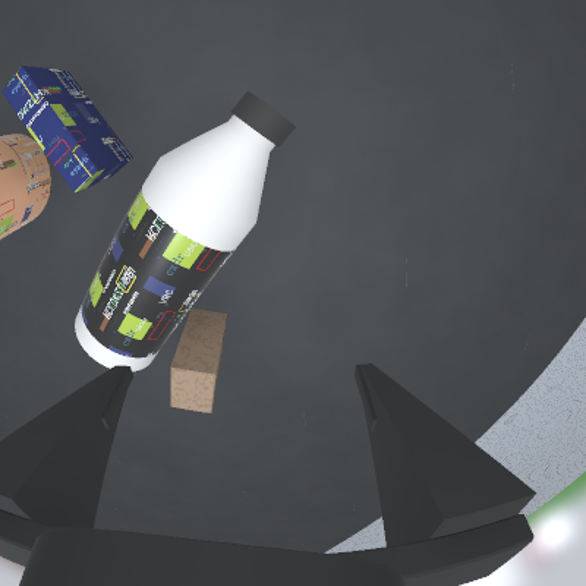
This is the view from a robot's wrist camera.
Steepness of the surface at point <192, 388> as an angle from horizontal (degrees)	0°
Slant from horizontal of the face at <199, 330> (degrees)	90°
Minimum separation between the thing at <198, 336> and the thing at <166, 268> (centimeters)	0.6 centimetres
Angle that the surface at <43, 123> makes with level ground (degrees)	0°
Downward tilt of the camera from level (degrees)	61°
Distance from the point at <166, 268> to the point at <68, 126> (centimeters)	9.1 centimetres
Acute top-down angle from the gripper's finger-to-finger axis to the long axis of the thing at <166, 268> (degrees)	51°
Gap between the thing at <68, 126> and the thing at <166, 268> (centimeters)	2.1 centimetres
